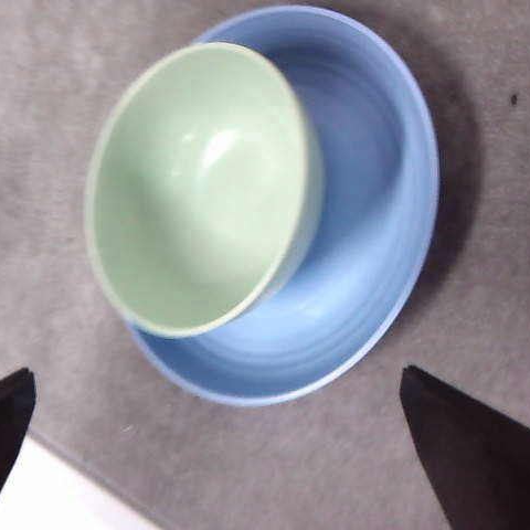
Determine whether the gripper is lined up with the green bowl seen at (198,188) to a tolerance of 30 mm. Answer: Yes.
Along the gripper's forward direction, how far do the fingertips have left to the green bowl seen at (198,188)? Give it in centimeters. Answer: 18.5 cm.
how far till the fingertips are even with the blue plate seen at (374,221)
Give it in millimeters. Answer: 119 mm.
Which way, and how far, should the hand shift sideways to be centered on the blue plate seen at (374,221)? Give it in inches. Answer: 2.8 in to the right.
